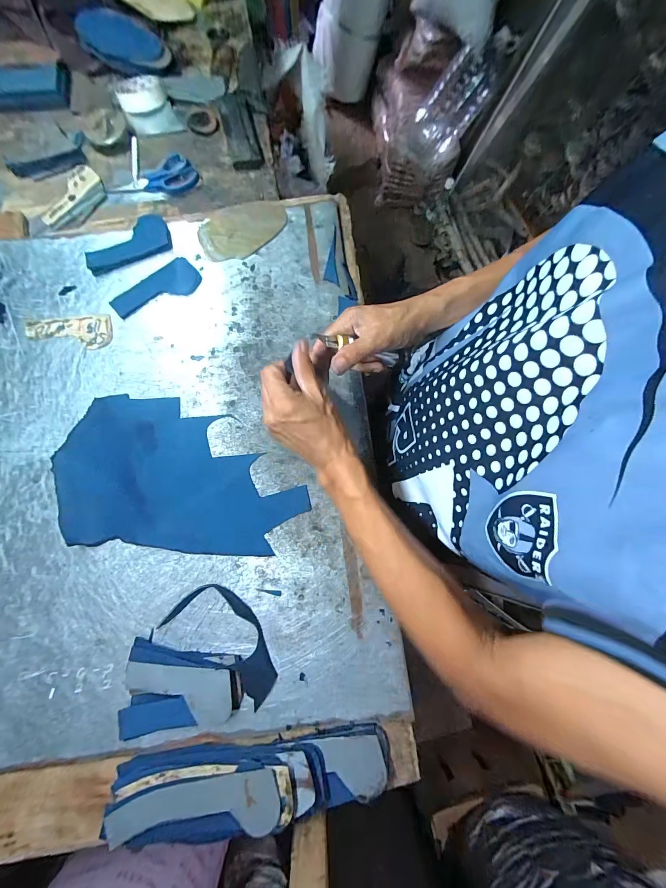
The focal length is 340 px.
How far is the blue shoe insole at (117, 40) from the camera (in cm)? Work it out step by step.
Edge pixels: (75, 18), (170, 65)
Real size: about 20.4 cm
Size in pixels = sqrt((170 - 75)^2 + (65 - 18)^2) = 106 px
Distance = focal length * real size / size in pixels = 340 * 20.4 / 106 = 65.4 cm
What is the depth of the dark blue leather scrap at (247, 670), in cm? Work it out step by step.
Edge pixels: (170, 611), (276, 679)
Real size: about 16.5 cm
Size in pixels = sqrt((276 - 170)^2 + (679 - 611)^2) = 126 px
Distance = focal length * real size / size in pixels = 340 * 16.5 / 126 = 44.5 cm
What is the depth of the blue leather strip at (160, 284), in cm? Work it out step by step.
Edge pixels: (120, 318), (196, 268)
Real size: about 14.3 cm
Size in pixels = sqrt((196 - 120)^2 + (318 - 268)^2) = 91 px
Distance = focal length * real size / size in pixels = 340 * 14.3 / 91 = 53.4 cm
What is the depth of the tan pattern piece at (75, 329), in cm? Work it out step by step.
Edge pixels: (25, 334), (112, 331)
Real size: about 13.5 cm
Size in pixels = sqrt((112 - 25)^2 + (334 - 331)^2) = 87 px
Distance = focal length * real size / size in pixels = 340 * 13.5 / 87 = 52.8 cm
